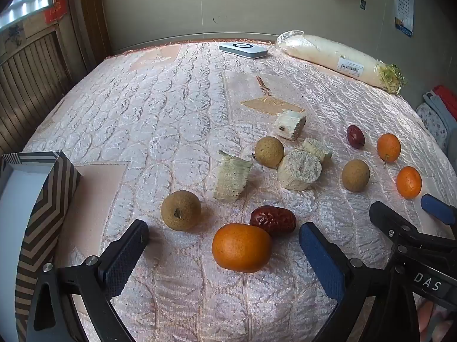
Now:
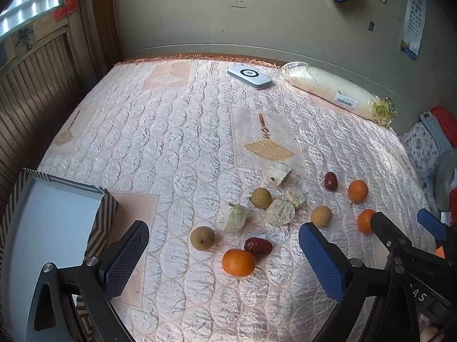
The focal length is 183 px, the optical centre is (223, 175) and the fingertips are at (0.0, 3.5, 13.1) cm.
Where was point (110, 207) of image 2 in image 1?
[67, 177]
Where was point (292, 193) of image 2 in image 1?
[312, 143]
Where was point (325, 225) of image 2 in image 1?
[362, 185]
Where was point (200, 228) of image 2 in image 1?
[176, 193]
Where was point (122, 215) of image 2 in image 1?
[83, 190]
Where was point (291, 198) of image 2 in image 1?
[312, 149]
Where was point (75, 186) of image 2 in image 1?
[37, 159]
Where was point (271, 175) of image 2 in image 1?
[279, 124]
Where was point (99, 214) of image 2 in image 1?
[50, 184]
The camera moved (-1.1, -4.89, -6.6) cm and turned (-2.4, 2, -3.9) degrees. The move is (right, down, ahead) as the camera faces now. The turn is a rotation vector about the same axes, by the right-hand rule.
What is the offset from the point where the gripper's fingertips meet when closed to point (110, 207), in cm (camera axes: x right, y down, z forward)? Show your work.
Same point in image 1: (67, 177)
Lens distortion: too large to triangulate
Depth by eye ≈ 17.7 cm
Right of the camera ≈ -12.8 cm
Down from the camera ≈ 3.7 cm
From the fingertips = (right, down, depth) − fingertips = (-12.8, 3.7, 17.7) − (0.0, 3.5, 13.1) = (-12.8, 0.2, 4.6) cm
Would closing now pinch that exact spot? no
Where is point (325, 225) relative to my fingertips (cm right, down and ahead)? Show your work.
Same point in image 1: (362, 185)
Lens distortion: too large to triangulate
Depth by eye ≈ 18.7 cm
Right of the camera ≈ 12.1 cm
Down from the camera ≈ 6.0 cm
From the fingertips = (right, down, depth) − fingertips = (12.1, 6.0, 18.7) − (0.0, 3.5, 13.1) = (12.1, 2.5, 5.6) cm
Would closing now pinch that exact spot? no
